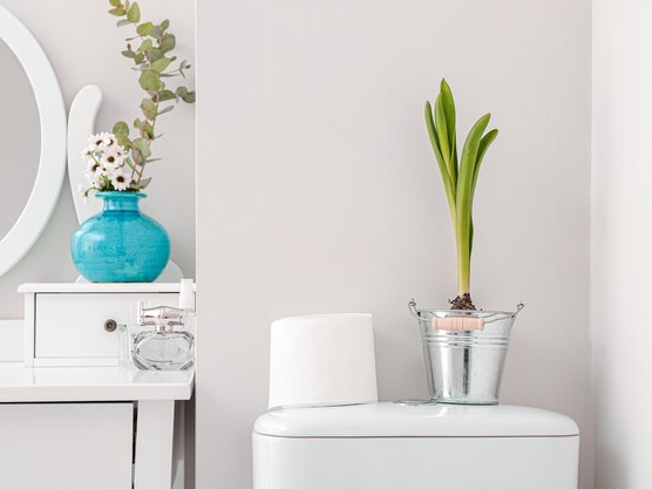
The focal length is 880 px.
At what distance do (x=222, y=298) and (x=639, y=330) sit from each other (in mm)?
574

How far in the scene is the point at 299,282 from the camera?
4.19 ft

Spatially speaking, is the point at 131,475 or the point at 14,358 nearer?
the point at 131,475

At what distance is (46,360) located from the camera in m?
1.63

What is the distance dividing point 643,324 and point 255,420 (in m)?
0.55

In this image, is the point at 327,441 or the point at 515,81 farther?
the point at 515,81

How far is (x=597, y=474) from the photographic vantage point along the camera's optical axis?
4.15 ft

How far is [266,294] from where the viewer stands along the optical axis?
1275mm

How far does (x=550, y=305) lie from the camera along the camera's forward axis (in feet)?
4.22

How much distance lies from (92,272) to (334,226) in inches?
24.2

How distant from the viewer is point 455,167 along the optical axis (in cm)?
122

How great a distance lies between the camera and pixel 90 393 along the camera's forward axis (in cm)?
117

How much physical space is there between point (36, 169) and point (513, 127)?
3.44ft

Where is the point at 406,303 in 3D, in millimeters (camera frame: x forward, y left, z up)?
(1283, -118, -86)

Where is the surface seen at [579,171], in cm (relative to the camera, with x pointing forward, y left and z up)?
(130, -38, 11)

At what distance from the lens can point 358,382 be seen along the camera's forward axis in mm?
1187

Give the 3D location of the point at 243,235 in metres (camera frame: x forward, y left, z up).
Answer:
(1.28, 0.12, 0.01)

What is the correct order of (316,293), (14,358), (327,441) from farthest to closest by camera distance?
(14,358)
(316,293)
(327,441)

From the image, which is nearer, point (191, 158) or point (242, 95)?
point (242, 95)

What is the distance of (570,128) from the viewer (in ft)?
4.26

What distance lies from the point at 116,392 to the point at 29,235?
0.77 m

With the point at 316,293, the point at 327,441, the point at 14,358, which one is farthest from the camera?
the point at 14,358

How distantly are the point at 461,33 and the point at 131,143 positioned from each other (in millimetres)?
770
